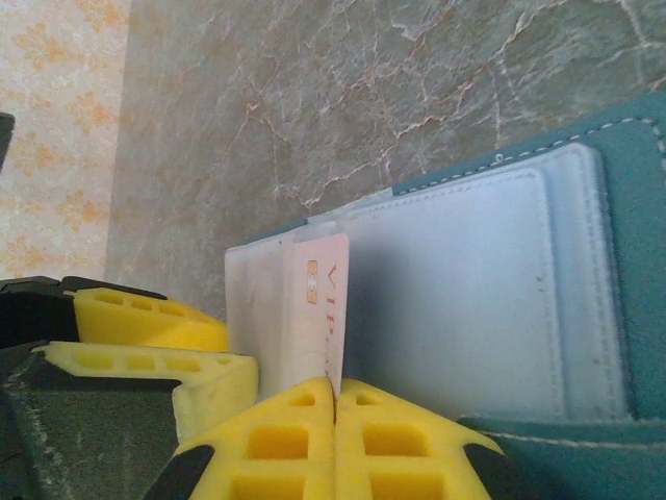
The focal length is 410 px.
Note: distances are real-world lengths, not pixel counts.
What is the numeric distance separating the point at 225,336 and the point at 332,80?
0.354 feet

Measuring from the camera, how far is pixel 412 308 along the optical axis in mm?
91

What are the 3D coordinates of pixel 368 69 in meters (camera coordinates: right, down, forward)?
(0.009, -0.053, 0.120)

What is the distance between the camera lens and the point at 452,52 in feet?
0.314

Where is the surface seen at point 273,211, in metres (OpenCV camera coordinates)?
(-0.026, -0.014, 0.163)

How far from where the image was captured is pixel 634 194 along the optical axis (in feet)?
0.197

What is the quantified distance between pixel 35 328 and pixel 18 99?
545 millimetres

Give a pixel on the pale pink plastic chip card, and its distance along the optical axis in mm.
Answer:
(317, 302), 107 mm

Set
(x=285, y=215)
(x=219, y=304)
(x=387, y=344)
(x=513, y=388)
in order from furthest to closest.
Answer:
(x=219, y=304) → (x=285, y=215) → (x=387, y=344) → (x=513, y=388)

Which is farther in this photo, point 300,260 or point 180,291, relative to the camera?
point 180,291

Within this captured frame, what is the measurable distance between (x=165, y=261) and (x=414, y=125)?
241 millimetres

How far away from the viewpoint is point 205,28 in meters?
0.257

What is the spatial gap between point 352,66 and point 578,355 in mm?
103

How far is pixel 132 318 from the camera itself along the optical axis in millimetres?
152

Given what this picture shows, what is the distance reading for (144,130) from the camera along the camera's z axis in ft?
1.287

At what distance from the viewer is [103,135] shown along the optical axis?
1.919 feet

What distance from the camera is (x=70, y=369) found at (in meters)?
0.101
